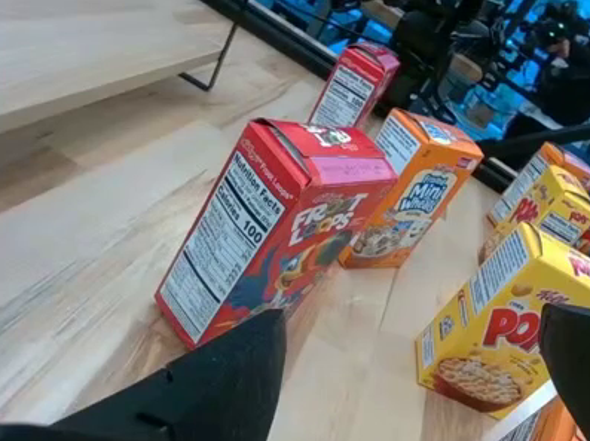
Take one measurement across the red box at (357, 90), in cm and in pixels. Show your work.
True size ≈ 4.5 cm
Endpoints: (331, 77), (376, 100)
Apparent size = √((376 − 331)² + (100 − 77)²) = 51 px
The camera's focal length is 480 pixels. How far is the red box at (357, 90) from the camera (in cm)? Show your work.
Distance = focal length × true size / apparent size = 480 × 4.5 / 51 = 42.4 cm
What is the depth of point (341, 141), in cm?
23.1
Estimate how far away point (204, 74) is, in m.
0.470
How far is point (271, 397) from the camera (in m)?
0.094
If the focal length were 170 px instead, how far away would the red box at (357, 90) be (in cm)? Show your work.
Distance = focal length × true size / apparent size = 170 × 4.5 / 51 = 15.0 cm
